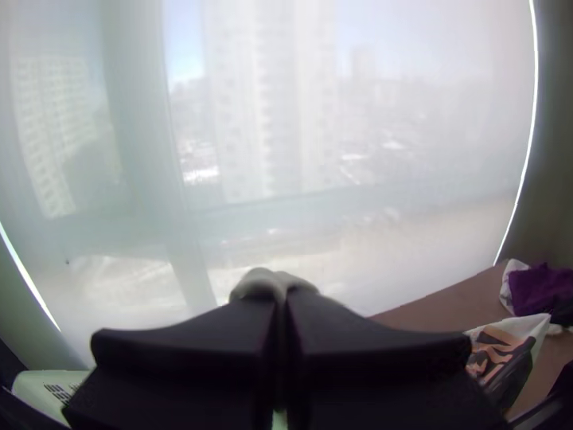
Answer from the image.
### The surface at (x=93, y=302) vs the surface at (x=477, y=249), which is nearer the lens?
surface at (x=93, y=302)

### need distance the surface at (x=480, y=248) to the surface at (x=161, y=107)
In cm, please. Roughly is fine. Just the number.
123

### Is the surface at (x=349, y=270) nearer to the camera than the surface at (x=169, y=205), or the other way round?
surface at (x=169, y=205)

### Determine whether the surface at (x=480, y=248) or the surface at (x=161, y=107) is closer to the camera.
surface at (x=161, y=107)

